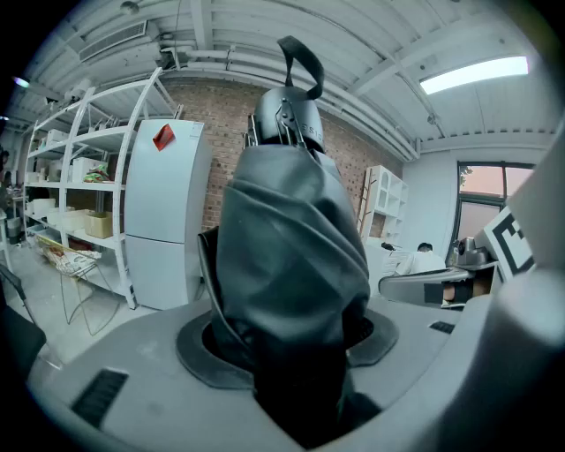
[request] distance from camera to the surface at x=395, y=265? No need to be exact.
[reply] I'd say 1.5 metres.
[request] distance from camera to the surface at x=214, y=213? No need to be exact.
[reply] I'd say 1.3 metres.
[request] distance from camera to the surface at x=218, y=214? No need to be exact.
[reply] I'd say 1.3 metres.
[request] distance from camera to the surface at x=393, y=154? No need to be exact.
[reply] I'd say 2.1 metres.
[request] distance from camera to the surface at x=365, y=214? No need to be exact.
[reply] I'd say 1.5 metres.
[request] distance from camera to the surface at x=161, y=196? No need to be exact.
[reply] I'd say 0.7 metres.
